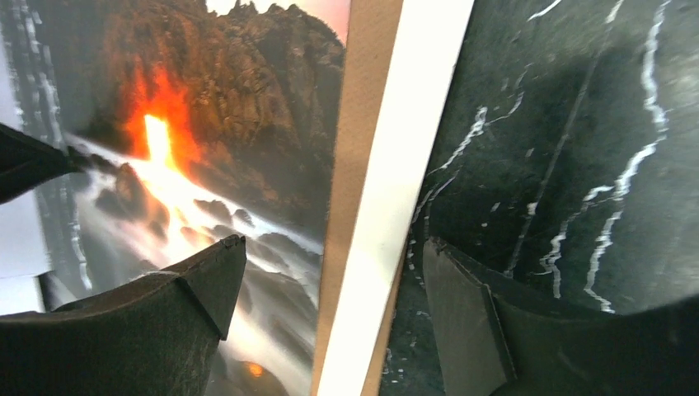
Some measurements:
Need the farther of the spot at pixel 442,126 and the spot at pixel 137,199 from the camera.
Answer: the spot at pixel 137,199
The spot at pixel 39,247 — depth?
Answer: 465 mm
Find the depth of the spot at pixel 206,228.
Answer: 237 mm
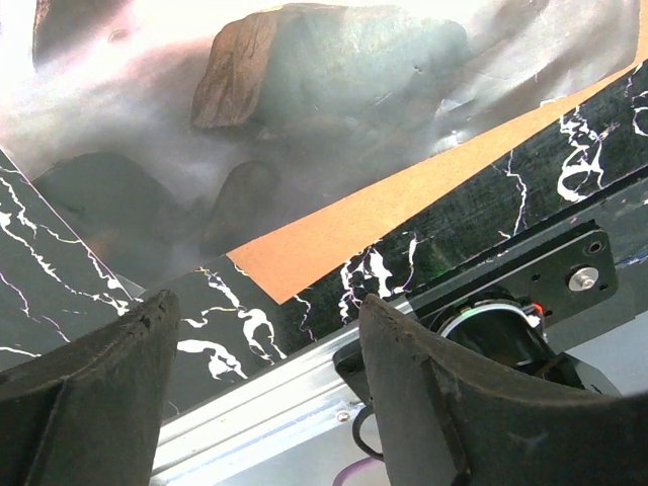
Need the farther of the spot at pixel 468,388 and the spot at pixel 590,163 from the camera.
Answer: the spot at pixel 590,163
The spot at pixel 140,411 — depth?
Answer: 103 mm
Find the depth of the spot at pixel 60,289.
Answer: 244 mm
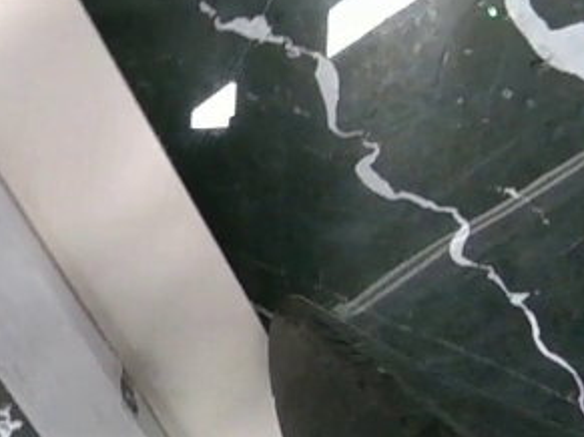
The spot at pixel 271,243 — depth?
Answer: 169 mm
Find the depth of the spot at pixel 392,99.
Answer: 161 mm
